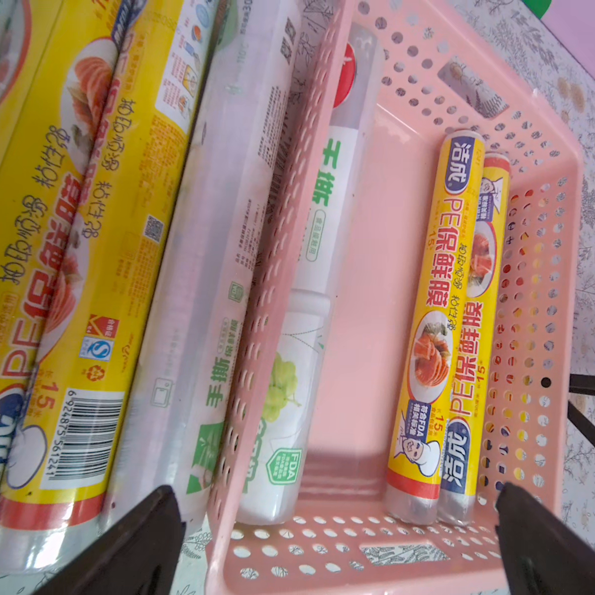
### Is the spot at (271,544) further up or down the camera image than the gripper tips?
In the camera image, the spot at (271,544) appears further down.

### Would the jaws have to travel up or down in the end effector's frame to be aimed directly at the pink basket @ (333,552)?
You'd move down.

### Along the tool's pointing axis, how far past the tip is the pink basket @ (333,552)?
That'd be 44 mm.

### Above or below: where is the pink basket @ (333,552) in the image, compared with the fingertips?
The pink basket @ (333,552) appears below the fingertips in the image.

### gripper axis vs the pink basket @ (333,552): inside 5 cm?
nope

